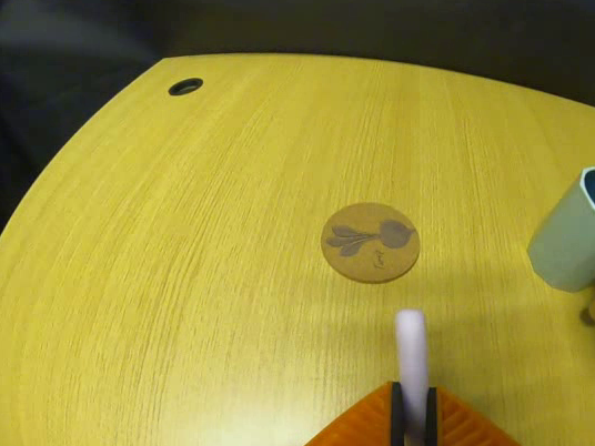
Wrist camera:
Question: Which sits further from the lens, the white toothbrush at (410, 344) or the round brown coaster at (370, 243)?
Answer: Ranking the round brown coaster at (370, 243) and the white toothbrush at (410, 344) by depth, the farther comes out as the round brown coaster.

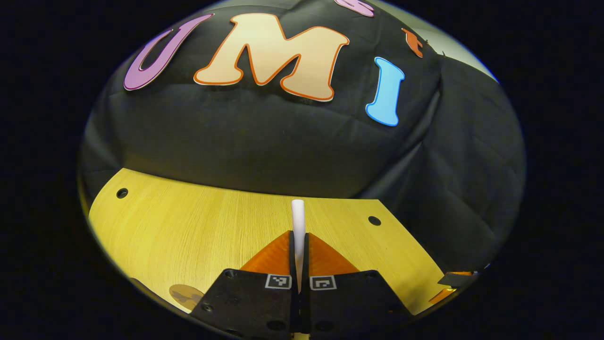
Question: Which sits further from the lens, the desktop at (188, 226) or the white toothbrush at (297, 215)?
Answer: Ranking the white toothbrush at (297, 215) and the desktop at (188, 226) by depth, the farther comes out as the desktop.

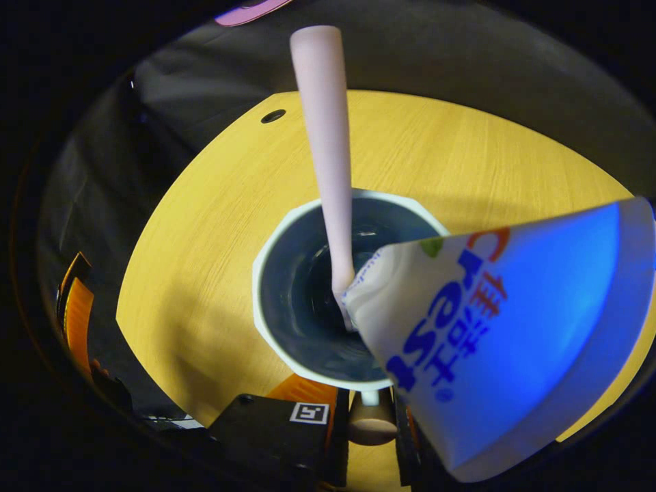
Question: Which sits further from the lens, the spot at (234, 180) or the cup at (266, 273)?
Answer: Ranking the cup at (266, 273) and the spot at (234, 180) by depth, the farther comes out as the spot at (234, 180).

